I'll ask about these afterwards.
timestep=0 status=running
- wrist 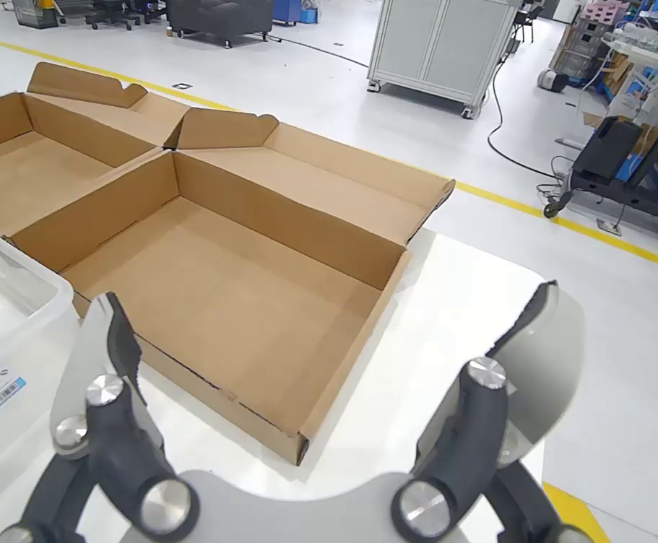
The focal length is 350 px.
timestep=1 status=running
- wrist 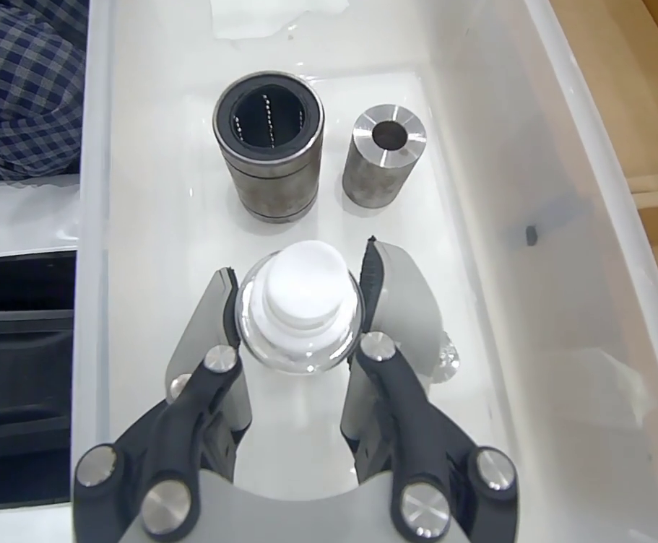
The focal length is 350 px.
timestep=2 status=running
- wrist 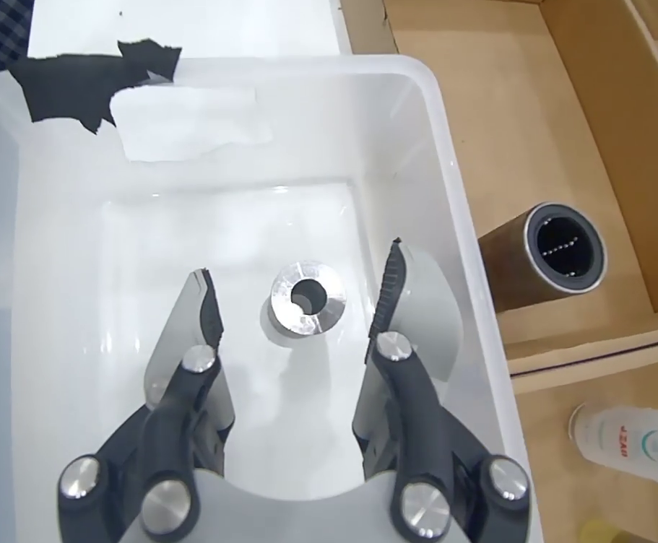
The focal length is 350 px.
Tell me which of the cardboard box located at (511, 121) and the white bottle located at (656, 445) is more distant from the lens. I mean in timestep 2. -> cardboard box
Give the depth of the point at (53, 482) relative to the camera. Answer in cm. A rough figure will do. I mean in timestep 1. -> 40
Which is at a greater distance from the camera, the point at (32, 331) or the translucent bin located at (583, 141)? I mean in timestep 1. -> point at (32, 331)
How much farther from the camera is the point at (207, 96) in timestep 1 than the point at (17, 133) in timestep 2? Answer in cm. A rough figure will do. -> 10
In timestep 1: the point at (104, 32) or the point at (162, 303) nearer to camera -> point at (104, 32)
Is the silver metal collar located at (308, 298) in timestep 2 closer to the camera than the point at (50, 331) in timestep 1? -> yes
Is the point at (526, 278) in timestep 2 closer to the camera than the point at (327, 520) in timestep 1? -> no
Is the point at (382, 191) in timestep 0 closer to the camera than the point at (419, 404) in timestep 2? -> no
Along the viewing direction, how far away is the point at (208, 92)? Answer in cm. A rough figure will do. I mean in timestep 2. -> 15
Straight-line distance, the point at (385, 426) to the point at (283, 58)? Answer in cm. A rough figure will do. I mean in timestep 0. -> 401
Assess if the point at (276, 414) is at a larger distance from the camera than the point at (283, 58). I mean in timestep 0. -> no
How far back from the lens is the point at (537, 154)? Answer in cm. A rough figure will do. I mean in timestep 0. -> 246
